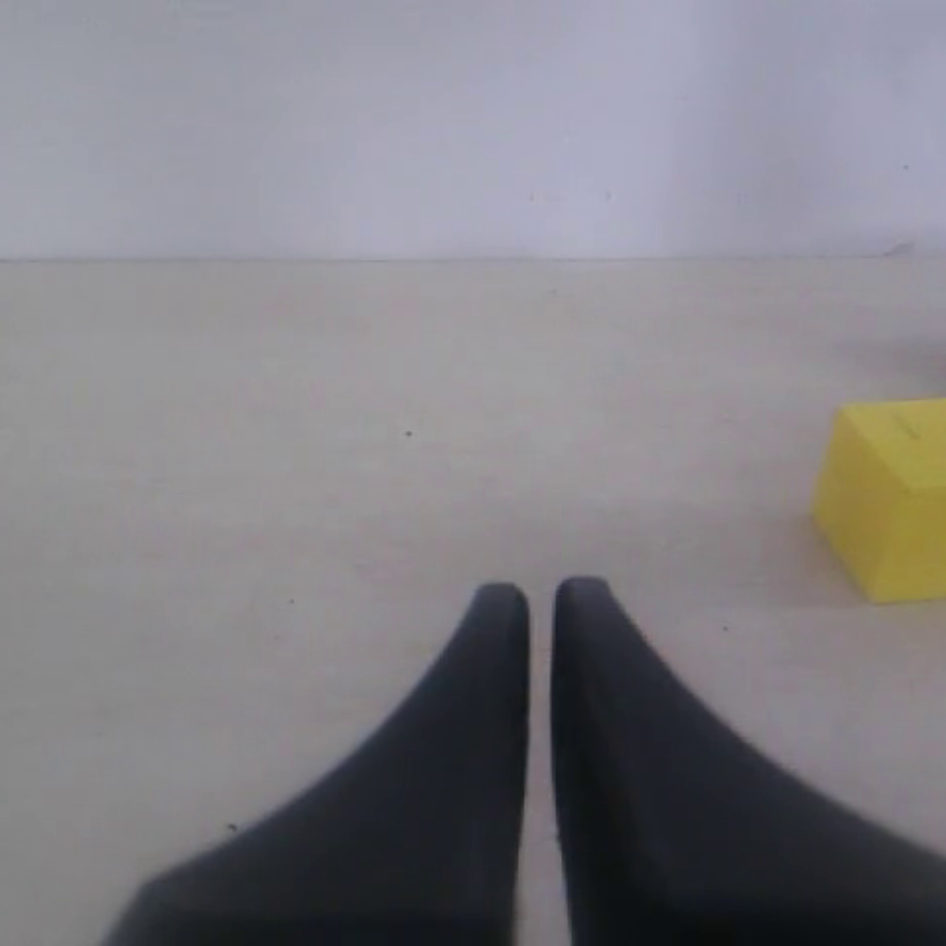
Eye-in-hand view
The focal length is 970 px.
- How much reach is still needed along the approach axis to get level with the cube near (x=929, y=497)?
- 9.1 in
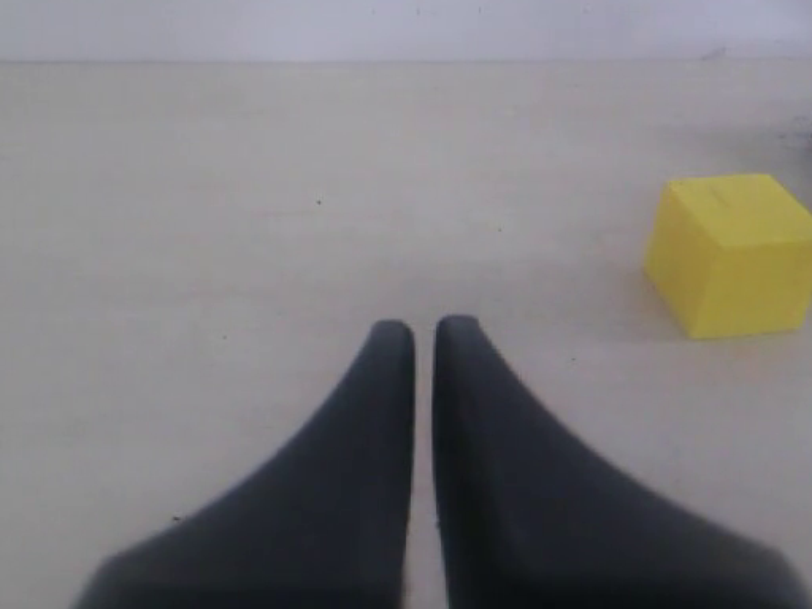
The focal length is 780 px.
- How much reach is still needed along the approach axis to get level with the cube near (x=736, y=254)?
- 9.1 in
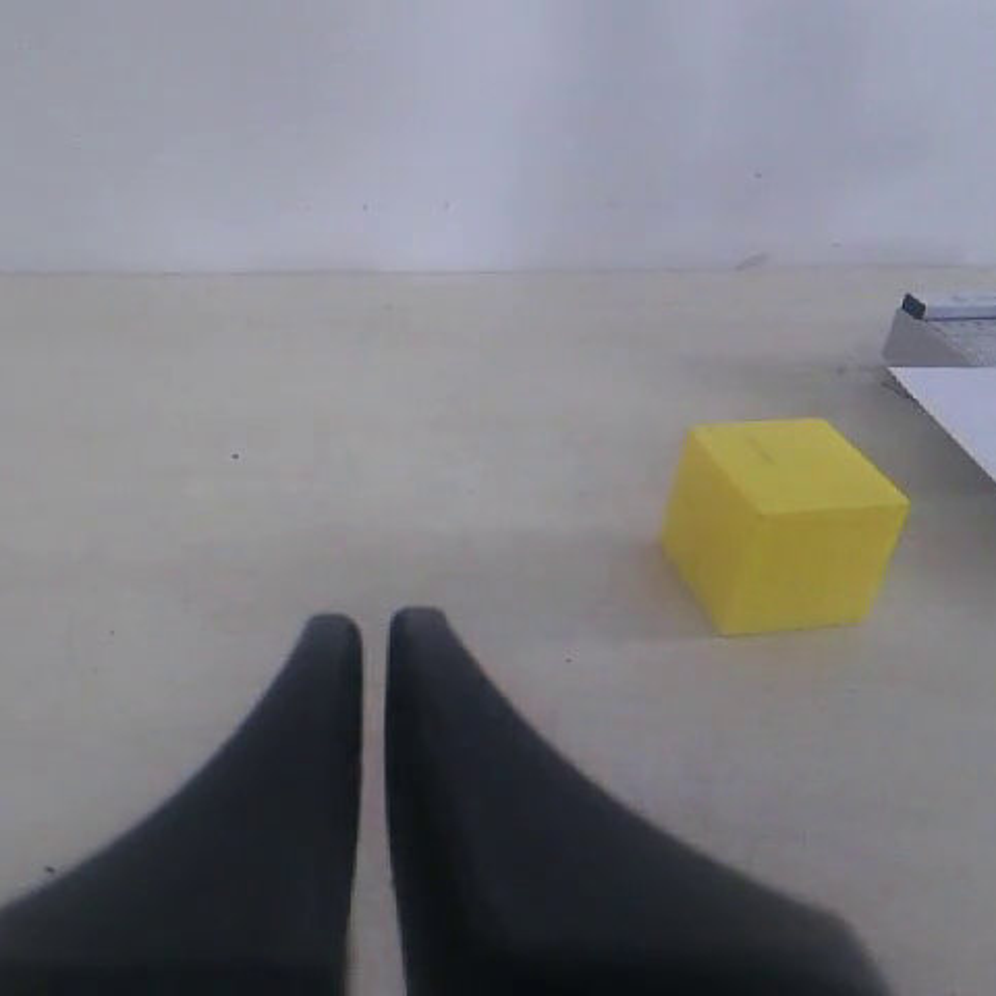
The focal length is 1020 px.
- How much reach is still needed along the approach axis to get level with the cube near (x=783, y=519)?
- 9.1 in
